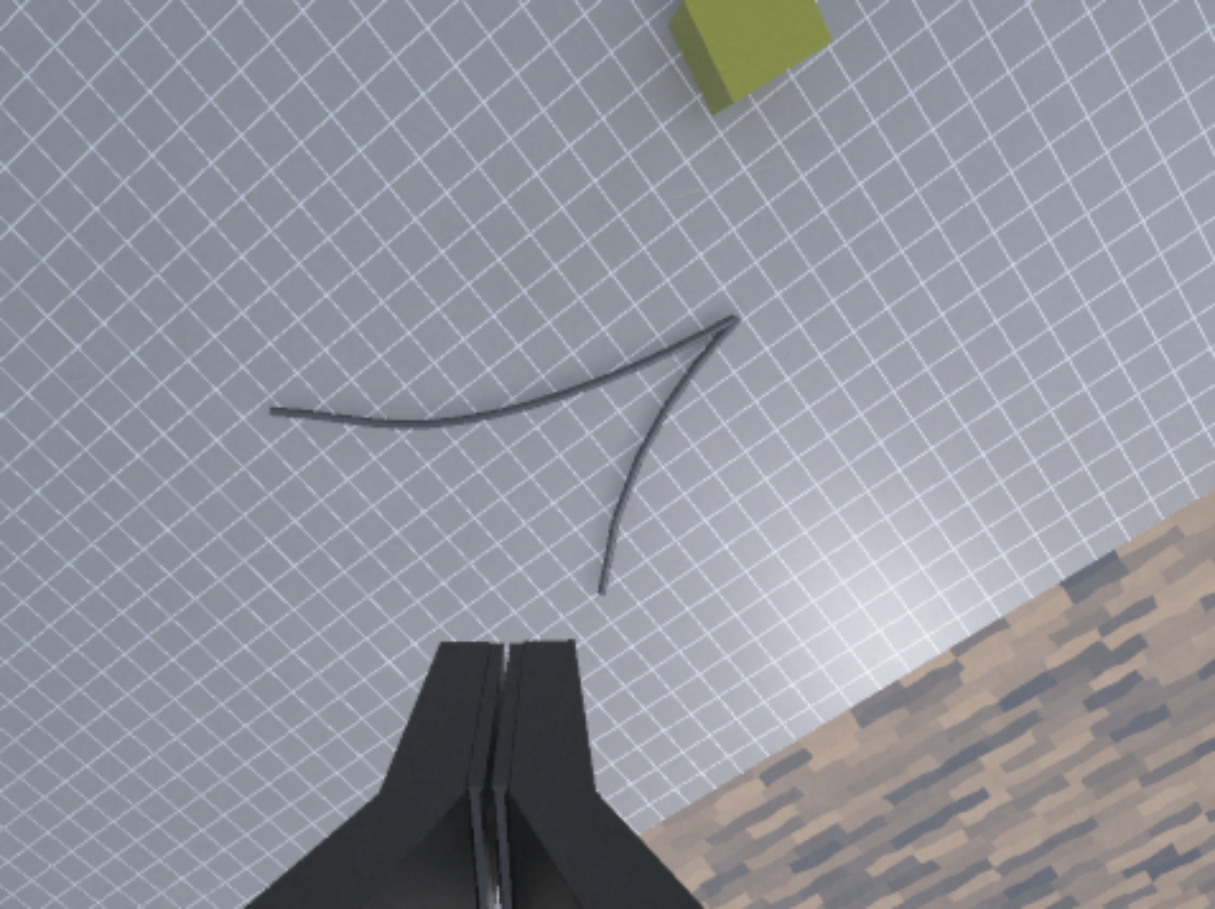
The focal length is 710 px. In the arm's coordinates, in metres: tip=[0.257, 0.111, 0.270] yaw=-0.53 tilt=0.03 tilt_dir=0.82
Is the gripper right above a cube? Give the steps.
Cube: pixel (750, 24)
Where the gripper would land: (546, 381)
Gap right in the picture ≈ 0.067 m
Gap up in the picture ≈ 0.118 m
Picture right, in the arm's axes = (cos(yaw), sin(yaw)) = (cos(-0.53), sin(-0.53)) = (0.863, -0.506)
Picture up, in the arm's axes = (-sin(yaw), cos(yaw)) = (0.506, 0.863)
Move = gap right × picture right + gap up × picture up = 0.067 × (0.863, -0.506) + 0.118 × (0.506, 0.863) = (0.118, 0.068) m
Target = tip + move = (0.257, 0.111) + (0.118, 0.068) = (0.375, 0.179) m
Length of the move = √(0.118² + 0.068²) = 0.136 m
Lined up (within 0.02 m)? 0.136 ≥ 0.02, so no
